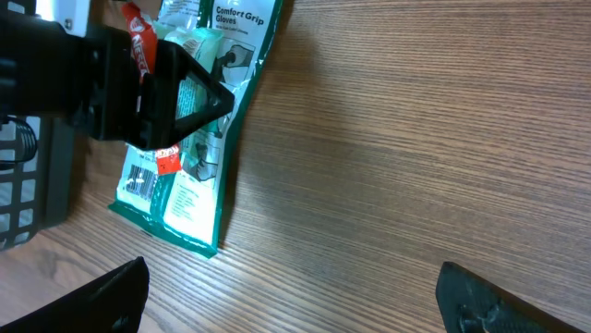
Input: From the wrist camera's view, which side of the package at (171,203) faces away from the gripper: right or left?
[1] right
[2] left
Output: 2
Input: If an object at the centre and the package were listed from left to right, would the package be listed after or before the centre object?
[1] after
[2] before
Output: 2
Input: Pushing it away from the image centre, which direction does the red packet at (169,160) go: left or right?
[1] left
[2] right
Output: 1
